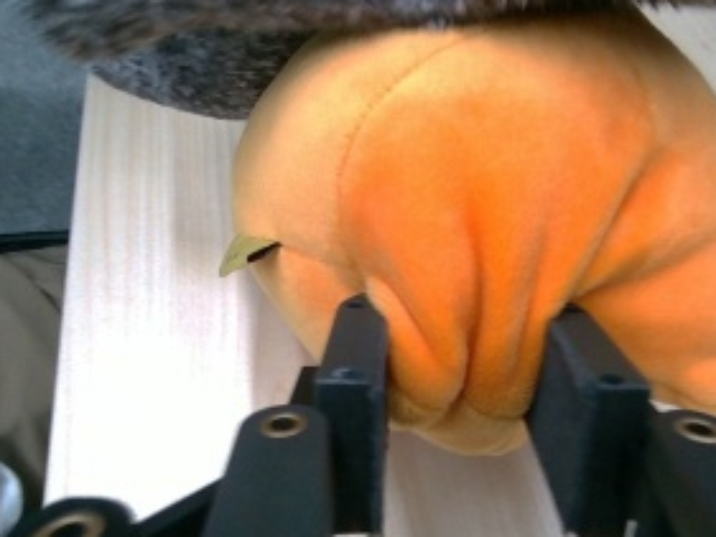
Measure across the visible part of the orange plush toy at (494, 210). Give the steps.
Physical span: about 7.2 cm
Endpoints: (480, 25), (512, 446)
Apparent span = sqrt((512 - 480)^2 + (446 - 25)^2) = 422 px
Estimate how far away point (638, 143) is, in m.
0.078
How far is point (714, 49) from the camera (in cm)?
33.3
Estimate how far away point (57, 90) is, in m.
1.184
